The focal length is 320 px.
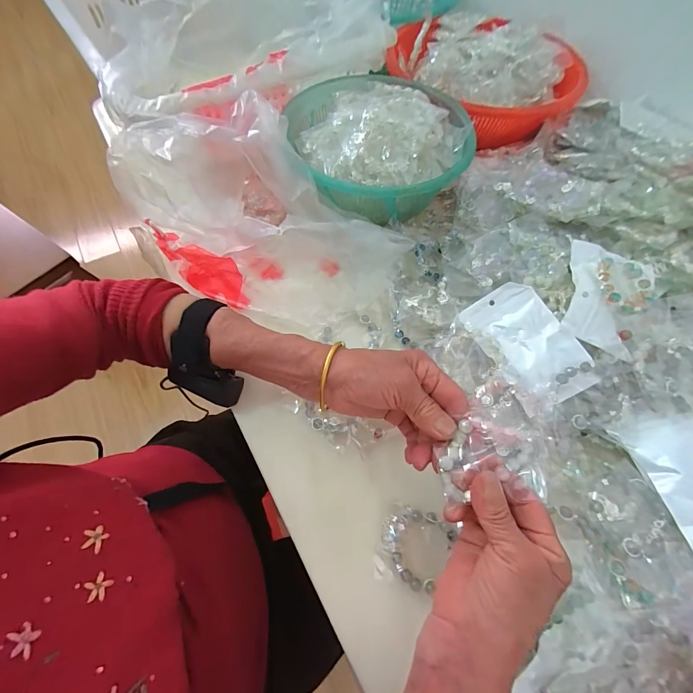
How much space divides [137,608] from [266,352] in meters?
0.189

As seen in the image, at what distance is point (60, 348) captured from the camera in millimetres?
245

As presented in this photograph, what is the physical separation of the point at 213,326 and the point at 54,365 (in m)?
0.121

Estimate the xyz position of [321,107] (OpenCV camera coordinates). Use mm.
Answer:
(-35, -329, 445)

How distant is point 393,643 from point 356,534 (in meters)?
0.077

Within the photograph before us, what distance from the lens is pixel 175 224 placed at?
1.244ft

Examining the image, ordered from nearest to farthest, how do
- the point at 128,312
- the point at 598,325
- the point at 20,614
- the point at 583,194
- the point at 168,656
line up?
the point at 20,614 < the point at 168,656 < the point at 128,312 < the point at 598,325 < the point at 583,194

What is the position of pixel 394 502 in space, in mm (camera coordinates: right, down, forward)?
(44, 143, 296)

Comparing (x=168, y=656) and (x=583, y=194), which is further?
(x=583, y=194)

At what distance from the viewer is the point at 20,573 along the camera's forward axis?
0.567 feet

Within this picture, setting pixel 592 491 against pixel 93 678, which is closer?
pixel 93 678

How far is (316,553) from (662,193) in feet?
1.743

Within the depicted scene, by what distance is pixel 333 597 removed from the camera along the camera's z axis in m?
0.264

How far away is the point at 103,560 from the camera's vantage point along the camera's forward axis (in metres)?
0.211

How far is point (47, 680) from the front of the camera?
0.160 m

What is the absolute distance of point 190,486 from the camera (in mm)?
361

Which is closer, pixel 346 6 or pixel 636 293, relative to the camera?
pixel 636 293

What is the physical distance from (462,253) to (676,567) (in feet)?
1.107

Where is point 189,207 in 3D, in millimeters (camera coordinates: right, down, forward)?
(-172, -151, 353)

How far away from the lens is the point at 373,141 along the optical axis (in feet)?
1.180

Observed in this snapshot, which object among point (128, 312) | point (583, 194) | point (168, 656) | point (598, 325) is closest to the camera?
point (168, 656)

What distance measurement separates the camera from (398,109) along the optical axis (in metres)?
0.373
